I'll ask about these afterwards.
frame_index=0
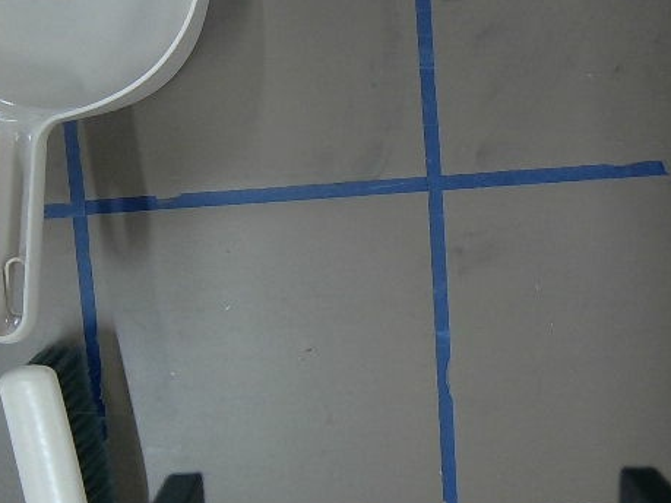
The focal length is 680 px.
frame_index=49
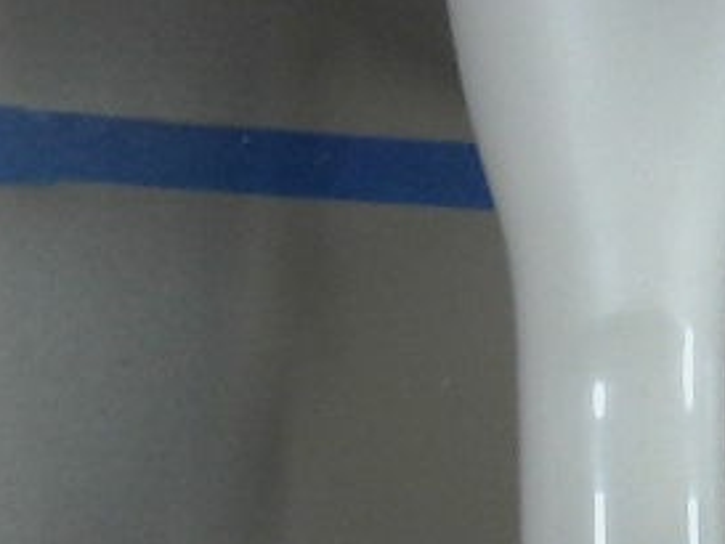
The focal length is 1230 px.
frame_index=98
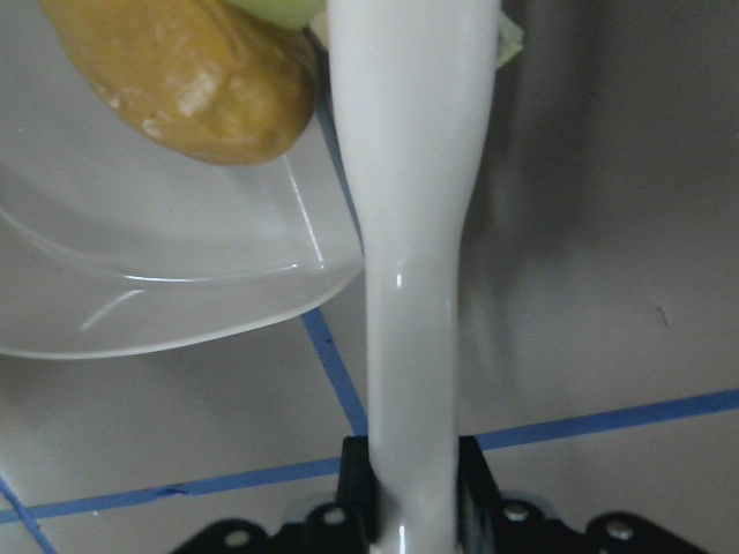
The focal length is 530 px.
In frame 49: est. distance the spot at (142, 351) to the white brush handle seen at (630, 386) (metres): 0.091
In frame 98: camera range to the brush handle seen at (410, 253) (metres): 0.133
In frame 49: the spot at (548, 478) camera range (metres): 0.133
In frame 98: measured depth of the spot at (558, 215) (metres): 0.196
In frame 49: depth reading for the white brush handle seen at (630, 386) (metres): 0.128
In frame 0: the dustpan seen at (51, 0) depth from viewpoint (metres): 0.454
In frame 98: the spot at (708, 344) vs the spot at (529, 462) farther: spot at (529, 462)
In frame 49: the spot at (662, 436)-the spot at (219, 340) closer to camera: spot at (662, 436)
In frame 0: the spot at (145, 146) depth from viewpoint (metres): 0.463
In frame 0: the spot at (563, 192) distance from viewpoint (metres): 0.445
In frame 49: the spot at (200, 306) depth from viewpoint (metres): 0.192
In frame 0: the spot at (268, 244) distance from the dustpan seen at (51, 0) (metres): 0.217
